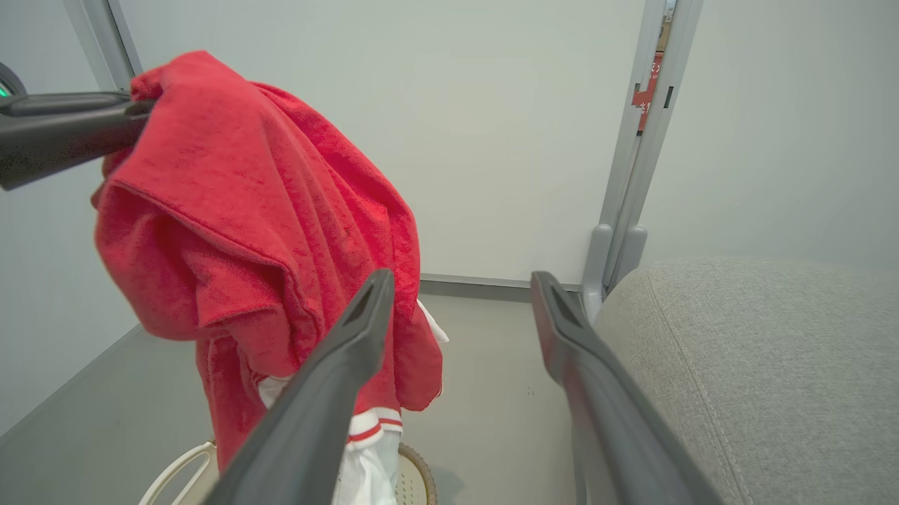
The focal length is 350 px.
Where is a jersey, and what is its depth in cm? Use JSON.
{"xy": [246, 211], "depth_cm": 13.7}
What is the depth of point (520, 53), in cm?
57.9
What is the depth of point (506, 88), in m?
0.609
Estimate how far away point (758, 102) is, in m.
0.554
